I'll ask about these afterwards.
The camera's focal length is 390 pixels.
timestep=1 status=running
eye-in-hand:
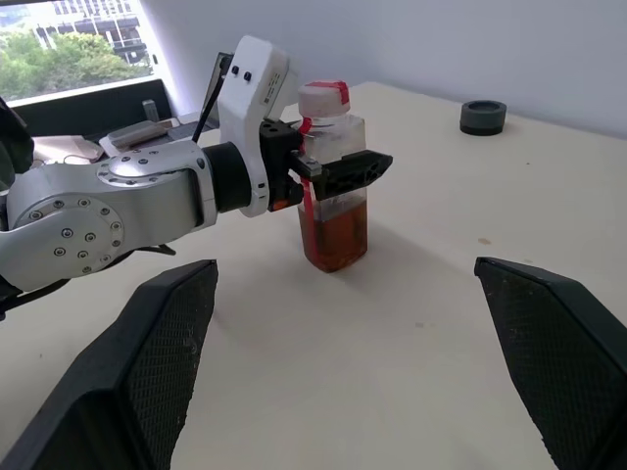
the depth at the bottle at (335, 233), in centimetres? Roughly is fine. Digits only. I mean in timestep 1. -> 33
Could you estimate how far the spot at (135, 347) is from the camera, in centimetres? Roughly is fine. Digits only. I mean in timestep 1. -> 6
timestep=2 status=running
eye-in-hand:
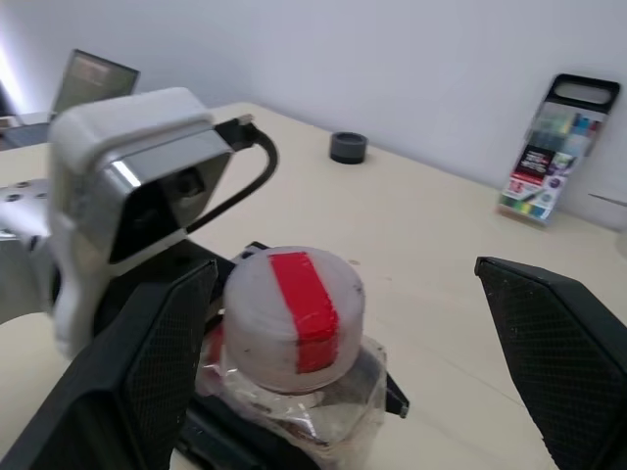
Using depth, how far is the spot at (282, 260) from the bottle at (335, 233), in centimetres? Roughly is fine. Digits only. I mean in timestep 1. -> 7
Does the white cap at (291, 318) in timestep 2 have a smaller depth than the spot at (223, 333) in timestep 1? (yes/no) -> Yes
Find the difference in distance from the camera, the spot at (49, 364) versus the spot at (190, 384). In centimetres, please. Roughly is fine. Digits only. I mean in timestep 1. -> 21
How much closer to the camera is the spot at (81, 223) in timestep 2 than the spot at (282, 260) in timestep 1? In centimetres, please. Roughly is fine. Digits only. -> 26
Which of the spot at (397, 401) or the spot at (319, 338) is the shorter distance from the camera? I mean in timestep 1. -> spot at (397, 401)
